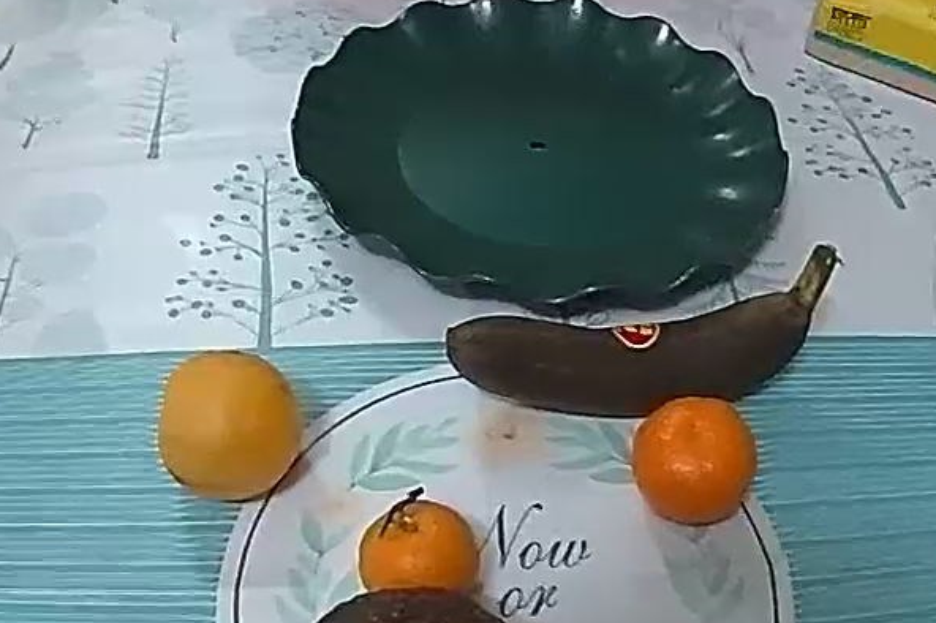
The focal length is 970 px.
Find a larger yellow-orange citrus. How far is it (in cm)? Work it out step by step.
Pixel: (230, 424)
Edges: (232, 351), (232, 503)
Size in the image = 503 − 351 = 152 px
True size ≈ 5.3 cm
Distance from the camera = focal length × true size / size in the image = 970 × 5.3 / 152 = 33.8 cm
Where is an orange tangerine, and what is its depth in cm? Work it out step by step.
Pixel: (693, 456)
Edges: (694, 397), (694, 527)
Size in the image = 527 − 397 = 130 px
True size ≈ 4.6 cm
Distance from the camera = focal length × true size / size in the image = 970 × 4.6 / 130 = 34.3 cm
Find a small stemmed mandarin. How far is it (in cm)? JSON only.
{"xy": [419, 551], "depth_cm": 30.8}
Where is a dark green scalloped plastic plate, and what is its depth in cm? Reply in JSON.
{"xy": [543, 147], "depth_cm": 46.2}
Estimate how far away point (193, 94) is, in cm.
50.6
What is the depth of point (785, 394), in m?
0.38
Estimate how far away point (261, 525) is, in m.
0.35
